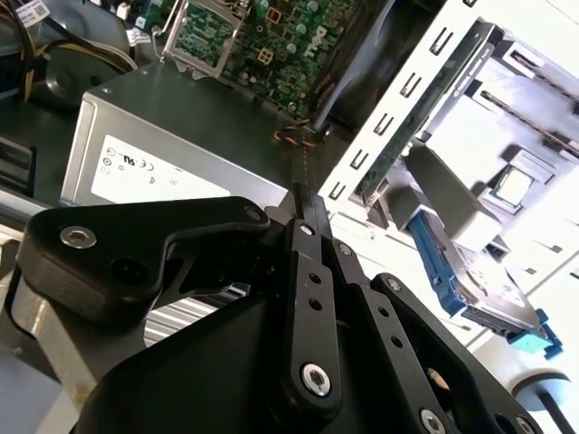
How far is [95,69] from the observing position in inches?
12.84

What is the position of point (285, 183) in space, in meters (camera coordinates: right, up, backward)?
(-0.002, 0.021, -0.226)

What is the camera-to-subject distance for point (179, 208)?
9.5 cm

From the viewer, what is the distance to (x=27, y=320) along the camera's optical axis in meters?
0.07

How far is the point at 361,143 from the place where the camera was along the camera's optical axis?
188mm

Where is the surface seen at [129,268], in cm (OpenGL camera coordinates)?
(-3.2, -1.1, -7.2)

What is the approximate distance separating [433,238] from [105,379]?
322 mm

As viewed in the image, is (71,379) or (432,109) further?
(432,109)

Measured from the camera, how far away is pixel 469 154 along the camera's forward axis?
36.4 centimetres

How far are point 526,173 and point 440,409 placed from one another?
1.251ft

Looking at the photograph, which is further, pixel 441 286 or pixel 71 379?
pixel 441 286

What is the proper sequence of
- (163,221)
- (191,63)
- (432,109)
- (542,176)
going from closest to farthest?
(163,221) < (432,109) < (191,63) < (542,176)

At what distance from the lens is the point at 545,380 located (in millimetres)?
1875

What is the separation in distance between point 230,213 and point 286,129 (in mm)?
204

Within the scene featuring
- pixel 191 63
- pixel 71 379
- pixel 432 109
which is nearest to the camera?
pixel 71 379

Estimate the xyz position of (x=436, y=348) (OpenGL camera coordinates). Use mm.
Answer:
(40, -36, -96)

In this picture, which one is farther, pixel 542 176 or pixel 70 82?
pixel 542 176

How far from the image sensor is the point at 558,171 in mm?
368

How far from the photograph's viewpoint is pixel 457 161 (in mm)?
368

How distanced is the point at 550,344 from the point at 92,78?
461 millimetres

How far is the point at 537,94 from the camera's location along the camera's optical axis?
1.086 feet

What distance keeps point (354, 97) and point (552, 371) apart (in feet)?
7.61

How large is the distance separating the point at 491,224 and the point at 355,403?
0.727 ft
